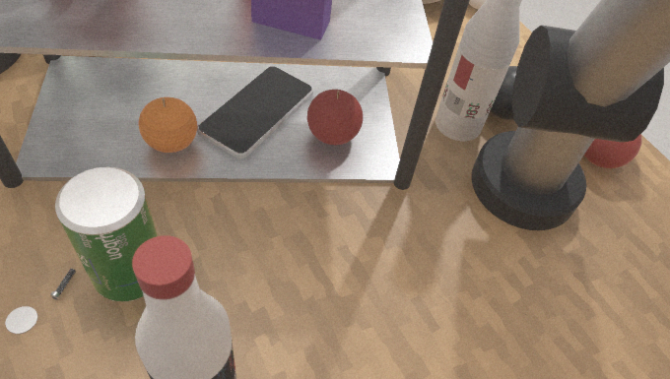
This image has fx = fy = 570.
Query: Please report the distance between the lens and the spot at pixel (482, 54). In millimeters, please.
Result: 598
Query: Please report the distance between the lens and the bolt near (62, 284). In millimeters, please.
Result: 532
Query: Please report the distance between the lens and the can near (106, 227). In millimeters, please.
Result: 441
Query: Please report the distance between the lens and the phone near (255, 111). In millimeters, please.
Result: 677
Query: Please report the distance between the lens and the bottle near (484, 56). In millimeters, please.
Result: 599
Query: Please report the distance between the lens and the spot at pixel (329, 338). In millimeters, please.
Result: 530
